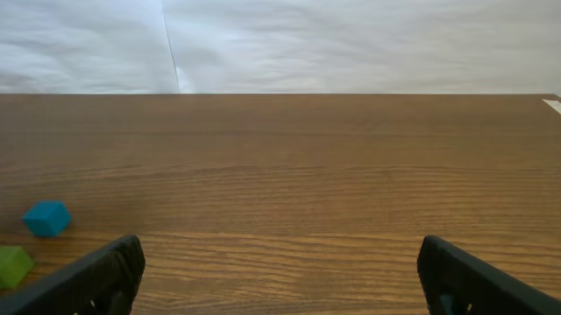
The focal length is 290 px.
Would a rule saying the gripper must be to the left of the blue plastic-looking cube at pixel [47, 218], in the camera's view, be satisfied?
Answer: no
If the gripper slid straight sideways into the small green plastic-looking cube at pixel [16, 262], which side of the small green plastic-looking cube at pixel [16, 262], as the camera sees it, would take the hit, left or right?
Answer: right
